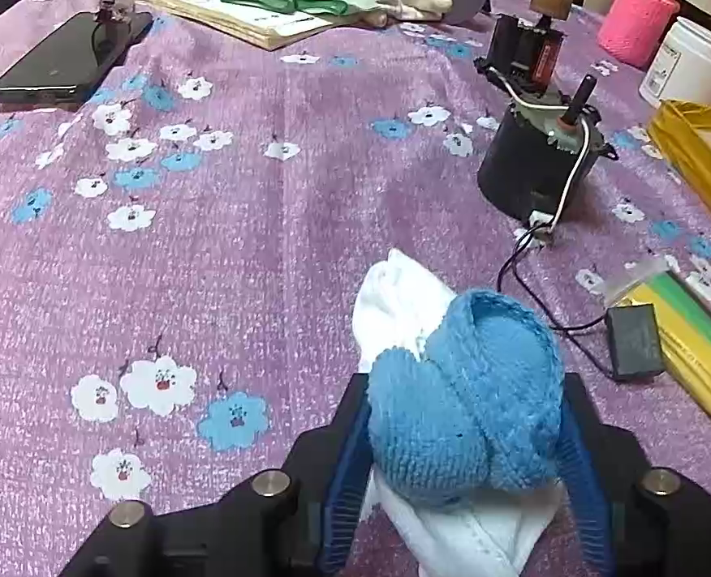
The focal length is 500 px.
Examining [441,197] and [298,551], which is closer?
[298,551]

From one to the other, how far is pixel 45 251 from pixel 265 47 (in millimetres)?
237

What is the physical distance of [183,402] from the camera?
15.8 cm

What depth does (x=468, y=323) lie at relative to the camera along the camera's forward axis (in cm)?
10.2

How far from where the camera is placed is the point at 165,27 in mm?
339

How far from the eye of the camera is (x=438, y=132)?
0.297m

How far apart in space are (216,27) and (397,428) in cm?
37.3

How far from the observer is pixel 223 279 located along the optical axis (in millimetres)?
197

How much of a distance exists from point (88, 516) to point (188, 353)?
0.069m

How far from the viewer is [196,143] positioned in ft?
0.827

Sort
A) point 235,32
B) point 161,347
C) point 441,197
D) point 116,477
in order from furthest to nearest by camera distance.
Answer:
point 235,32 → point 441,197 → point 161,347 → point 116,477

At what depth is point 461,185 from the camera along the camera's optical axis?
271mm

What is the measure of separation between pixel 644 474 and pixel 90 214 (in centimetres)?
22.6

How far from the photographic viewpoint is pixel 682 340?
195 millimetres

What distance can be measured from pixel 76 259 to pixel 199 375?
0.255 feet

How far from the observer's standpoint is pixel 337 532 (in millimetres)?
75

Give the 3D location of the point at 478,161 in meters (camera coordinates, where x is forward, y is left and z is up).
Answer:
(0.290, -0.074, 0.077)

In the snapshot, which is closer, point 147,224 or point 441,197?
point 147,224

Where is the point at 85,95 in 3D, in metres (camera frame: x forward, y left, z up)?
(0.253, 0.169, 0.109)

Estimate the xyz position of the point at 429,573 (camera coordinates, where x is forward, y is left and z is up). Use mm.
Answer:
(111, -15, -72)

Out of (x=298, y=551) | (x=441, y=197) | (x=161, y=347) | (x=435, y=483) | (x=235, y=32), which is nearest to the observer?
(x=298, y=551)

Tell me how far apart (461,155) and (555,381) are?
0.701 feet

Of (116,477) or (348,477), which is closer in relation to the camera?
(348,477)
